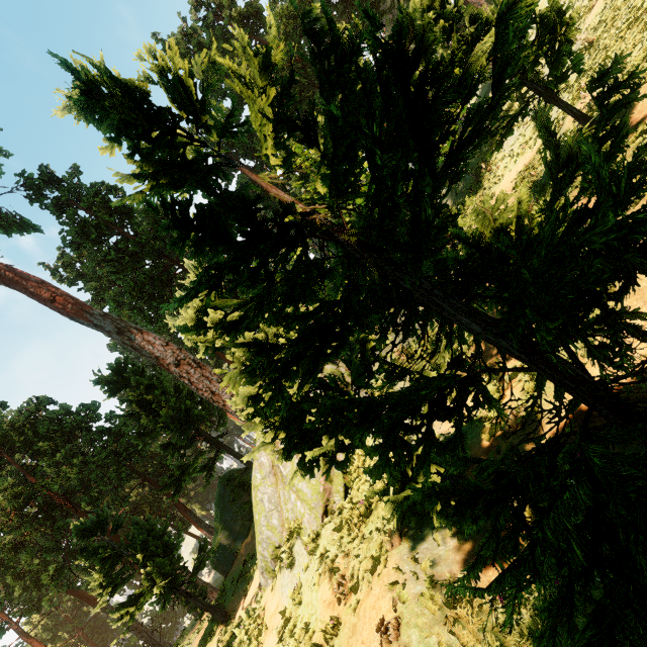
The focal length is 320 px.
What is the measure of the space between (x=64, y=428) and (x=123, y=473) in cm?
739

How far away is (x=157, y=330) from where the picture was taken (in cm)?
4253

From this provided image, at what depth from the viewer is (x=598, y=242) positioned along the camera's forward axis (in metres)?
1.21

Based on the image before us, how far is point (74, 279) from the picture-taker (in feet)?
150

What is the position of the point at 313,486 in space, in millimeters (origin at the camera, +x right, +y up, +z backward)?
(-271, -4609, -9133)

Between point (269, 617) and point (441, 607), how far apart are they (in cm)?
672

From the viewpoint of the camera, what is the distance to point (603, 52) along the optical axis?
1445 centimetres

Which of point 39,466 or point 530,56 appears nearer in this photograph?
point 530,56

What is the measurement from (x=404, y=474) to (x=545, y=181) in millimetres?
11163

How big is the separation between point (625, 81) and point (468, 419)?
1.98 meters

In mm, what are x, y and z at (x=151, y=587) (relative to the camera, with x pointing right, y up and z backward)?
(-7884, -12092, -14797)

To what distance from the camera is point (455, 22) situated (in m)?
1.31

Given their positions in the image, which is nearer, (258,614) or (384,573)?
(384,573)

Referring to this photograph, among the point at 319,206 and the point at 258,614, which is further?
the point at 258,614

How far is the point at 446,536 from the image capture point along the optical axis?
5.43 meters

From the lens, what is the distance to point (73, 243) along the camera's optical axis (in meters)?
25.2

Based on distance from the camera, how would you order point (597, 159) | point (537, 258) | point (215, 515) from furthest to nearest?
point (215, 515) > point (537, 258) > point (597, 159)

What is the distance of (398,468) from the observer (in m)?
4.82

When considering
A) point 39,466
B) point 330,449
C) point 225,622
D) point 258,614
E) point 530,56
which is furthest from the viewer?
point 39,466

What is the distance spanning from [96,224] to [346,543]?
28807 mm

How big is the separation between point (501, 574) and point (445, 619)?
12.8ft

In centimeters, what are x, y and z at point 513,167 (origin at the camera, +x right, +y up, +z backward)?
(1285, 1059, -2194)

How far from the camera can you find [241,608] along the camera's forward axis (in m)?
15.3
